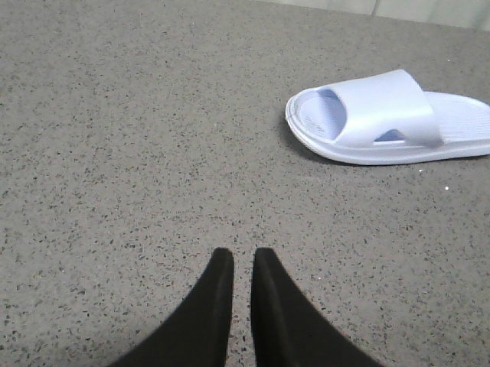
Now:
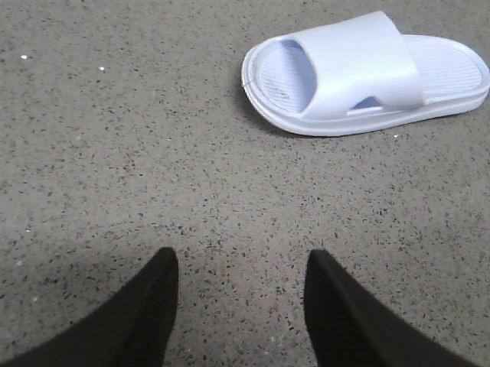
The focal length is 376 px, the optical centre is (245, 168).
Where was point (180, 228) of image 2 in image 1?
[230, 220]
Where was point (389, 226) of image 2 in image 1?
[415, 240]
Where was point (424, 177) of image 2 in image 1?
[448, 204]
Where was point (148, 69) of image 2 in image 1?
[212, 109]
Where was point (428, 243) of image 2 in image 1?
[453, 257]
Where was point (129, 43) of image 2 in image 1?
[199, 90]
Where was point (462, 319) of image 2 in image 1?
[489, 326]
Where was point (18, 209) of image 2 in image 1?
[109, 194]
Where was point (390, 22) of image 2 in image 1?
[409, 77]
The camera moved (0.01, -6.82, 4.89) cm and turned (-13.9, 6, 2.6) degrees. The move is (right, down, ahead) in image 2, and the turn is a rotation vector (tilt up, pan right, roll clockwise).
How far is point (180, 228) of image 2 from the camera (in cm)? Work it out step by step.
Same point in image 1: (230, 220)
Lens distortion: small
With the camera's turn undone = (230, 220) rotated by (13.9, -6, -2.6) degrees = (191, 130)
Disparity in y = 130 - 228 = -98 px
Pixels from centre = 130 - 168 = -38 px
Depth = (focal length × move down - pixels from centre × move ahead) / disparity = (376 × (-6.82) - (-38) × 4.89) / (-98) = (-2564.32 - (-185.82)) / (-98) = -2378.5 / (-98) = 24.3 cm
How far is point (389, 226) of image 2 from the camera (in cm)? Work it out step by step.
Same point in image 1: (415, 240)
Lens distortion: small
With the camera's turn undone = (415, 240) rotated by (13.9, -6, -2.6) degrees = (368, 140)
Disparity in y = 140 - 226 = -86 px
Pixels from centre = 140 - 168 = -28 px
Depth = (focal length × move down - pixels from centre × move ahead) / disparity = (376 × (-6.82) - (-28) × 4.89) / (-86) = (-2564.32 - (-136.92)) / (-86) = -2427.4 / (-86) = 28.2 cm
